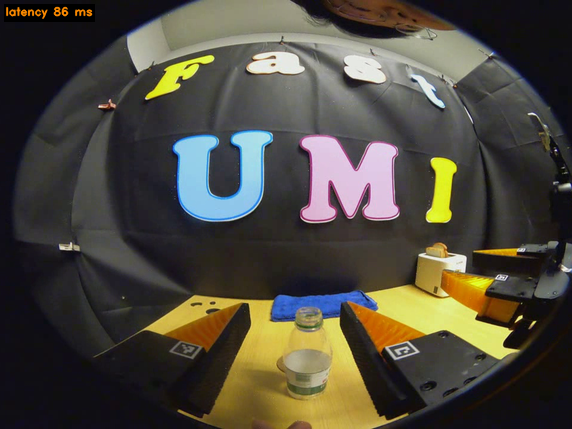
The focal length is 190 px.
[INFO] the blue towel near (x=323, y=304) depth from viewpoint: 0.548 m
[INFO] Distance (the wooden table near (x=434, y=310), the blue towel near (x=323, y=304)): 0.381 m
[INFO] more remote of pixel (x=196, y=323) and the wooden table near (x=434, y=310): The wooden table near (x=434, y=310)
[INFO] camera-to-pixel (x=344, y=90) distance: 0.561 m
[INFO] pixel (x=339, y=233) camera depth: 0.588 m
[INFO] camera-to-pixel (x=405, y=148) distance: 0.583 m
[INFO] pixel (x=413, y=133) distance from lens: 0.580 m
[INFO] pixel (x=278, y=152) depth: 0.561 m
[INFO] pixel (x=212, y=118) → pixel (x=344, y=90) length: 0.495 m
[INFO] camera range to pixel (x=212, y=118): 0.546 m
